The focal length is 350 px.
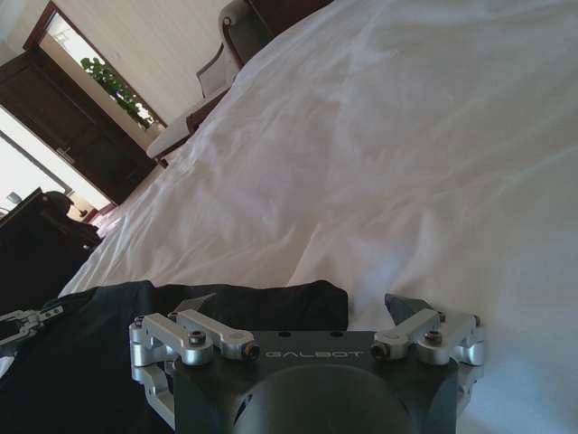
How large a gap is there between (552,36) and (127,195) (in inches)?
203.31

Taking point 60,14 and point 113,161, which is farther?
point 113,161

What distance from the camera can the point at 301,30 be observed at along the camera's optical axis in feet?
3.780

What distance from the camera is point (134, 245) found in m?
0.600

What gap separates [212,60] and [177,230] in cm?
358.9

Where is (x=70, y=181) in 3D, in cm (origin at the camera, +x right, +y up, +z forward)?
(-289.1, 52.1, 474.3)

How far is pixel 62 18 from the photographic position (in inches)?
155.39

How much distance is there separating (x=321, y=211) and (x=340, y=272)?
10.9 cm

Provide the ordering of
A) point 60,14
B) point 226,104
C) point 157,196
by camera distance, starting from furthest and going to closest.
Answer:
1. point 60,14
2. point 226,104
3. point 157,196

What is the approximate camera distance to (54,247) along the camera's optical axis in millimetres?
3165

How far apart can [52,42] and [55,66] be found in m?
0.291

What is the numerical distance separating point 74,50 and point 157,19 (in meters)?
1.480

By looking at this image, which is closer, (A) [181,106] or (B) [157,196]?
(B) [157,196]

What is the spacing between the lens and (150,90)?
14.028 feet

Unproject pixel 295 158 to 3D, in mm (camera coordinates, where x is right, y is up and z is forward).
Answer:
(14, 80, 464)

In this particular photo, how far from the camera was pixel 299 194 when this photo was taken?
404 millimetres

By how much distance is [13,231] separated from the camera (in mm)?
2801

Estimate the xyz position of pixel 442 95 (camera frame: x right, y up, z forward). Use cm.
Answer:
(16.2, 12.7, 36.0)

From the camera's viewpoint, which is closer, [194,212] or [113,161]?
[194,212]

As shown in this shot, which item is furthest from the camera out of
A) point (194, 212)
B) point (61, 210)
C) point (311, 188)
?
point (61, 210)

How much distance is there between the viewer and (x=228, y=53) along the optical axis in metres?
2.849

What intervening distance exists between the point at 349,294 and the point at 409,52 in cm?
37.3

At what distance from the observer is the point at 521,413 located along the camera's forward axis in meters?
0.135
